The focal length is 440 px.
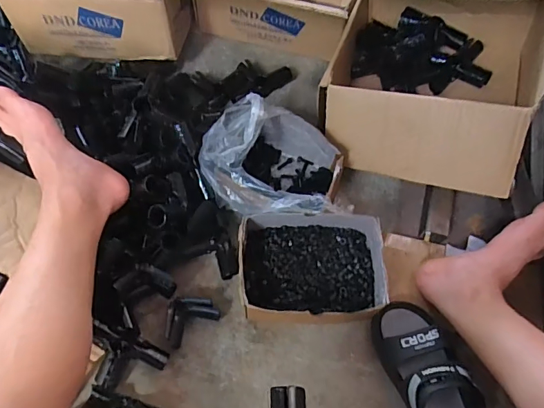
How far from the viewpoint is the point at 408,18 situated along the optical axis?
0.89m

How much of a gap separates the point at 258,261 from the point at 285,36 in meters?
0.49

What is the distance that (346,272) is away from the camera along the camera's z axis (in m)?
0.68

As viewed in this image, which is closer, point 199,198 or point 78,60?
point 199,198

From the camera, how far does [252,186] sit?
645 millimetres

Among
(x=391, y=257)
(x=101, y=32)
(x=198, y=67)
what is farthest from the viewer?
(x=198, y=67)

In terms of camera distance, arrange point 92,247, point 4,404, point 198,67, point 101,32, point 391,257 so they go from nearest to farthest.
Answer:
point 4,404 < point 92,247 < point 391,257 < point 101,32 < point 198,67

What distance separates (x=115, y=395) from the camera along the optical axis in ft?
2.05

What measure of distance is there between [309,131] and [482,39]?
0.43 meters

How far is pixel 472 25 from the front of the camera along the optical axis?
2.901 ft

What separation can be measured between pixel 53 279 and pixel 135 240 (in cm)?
18.3

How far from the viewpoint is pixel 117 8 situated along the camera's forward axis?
78.3cm

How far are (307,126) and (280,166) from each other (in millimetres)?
92

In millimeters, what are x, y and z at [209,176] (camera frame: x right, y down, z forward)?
(-98, -43, 685)

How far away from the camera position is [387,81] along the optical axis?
34.27 inches

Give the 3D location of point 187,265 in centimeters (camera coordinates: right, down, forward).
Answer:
(-13.8, 10.1, 71.5)

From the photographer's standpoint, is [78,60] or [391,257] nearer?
[391,257]

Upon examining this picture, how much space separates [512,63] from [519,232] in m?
0.39

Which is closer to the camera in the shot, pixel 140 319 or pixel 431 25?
pixel 140 319

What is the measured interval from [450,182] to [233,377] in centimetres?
45.9

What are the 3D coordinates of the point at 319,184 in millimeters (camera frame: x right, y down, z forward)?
(84, -33, 766)

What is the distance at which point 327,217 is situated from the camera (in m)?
0.69

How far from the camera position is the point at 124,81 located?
29.84 inches
